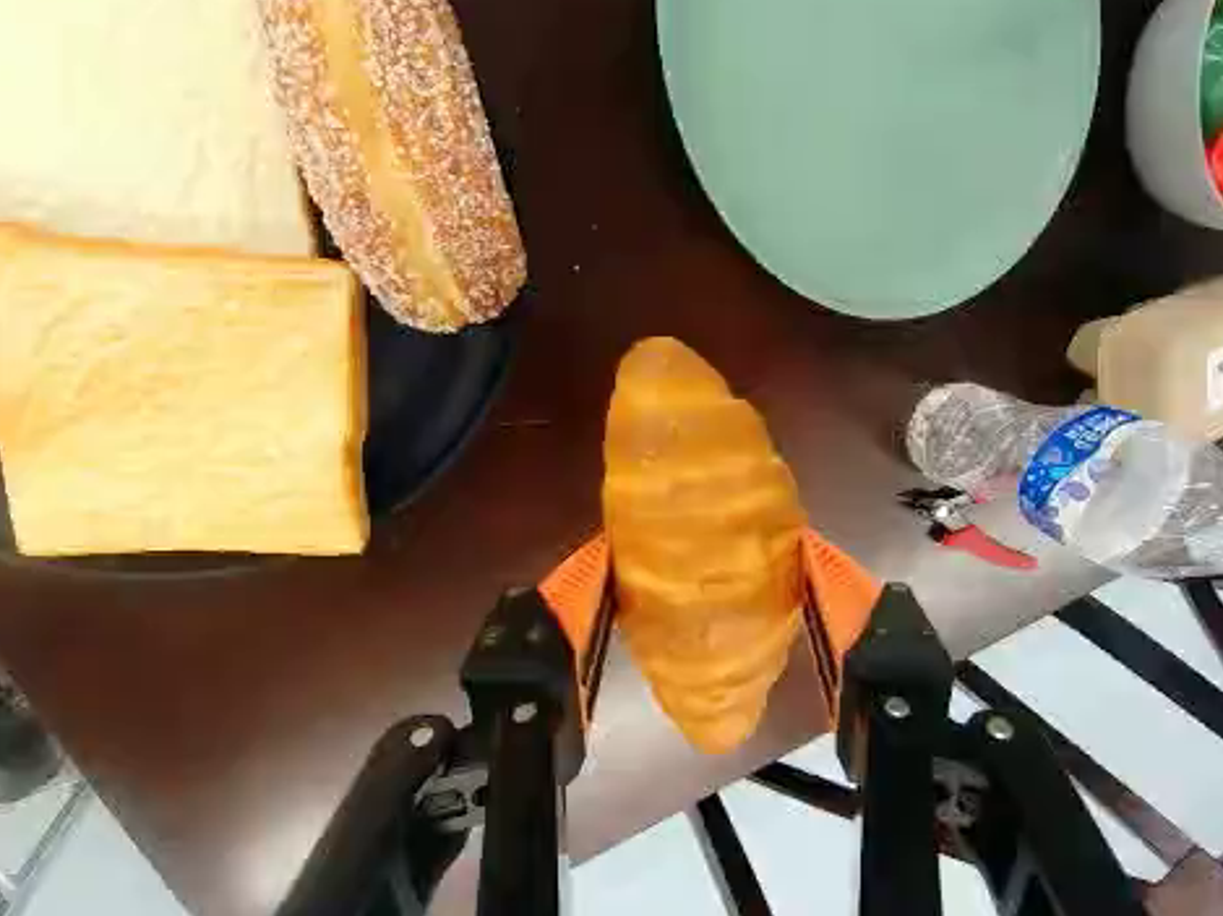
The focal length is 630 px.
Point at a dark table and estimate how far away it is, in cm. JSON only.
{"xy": [593, 246], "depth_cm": 28.2}
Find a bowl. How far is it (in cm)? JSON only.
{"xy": [1161, 103], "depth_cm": 33.2}
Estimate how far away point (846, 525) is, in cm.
37.3
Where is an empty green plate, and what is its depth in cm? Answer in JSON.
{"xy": [880, 63], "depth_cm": 30.6}
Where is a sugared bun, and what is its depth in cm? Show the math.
Location: (389, 108)
Opposite edges: (291, 136), (476, 81)
Size in the image = sqrt((476 - 291)**2 + (136 - 81)**2) = 193 px
Real size ~ 5.8 cm
Distance from the camera = focal length * real size / size in the image = 630 * 5.8 / 193 = 18.9 cm
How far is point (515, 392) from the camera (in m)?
0.28
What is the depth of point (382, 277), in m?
0.21
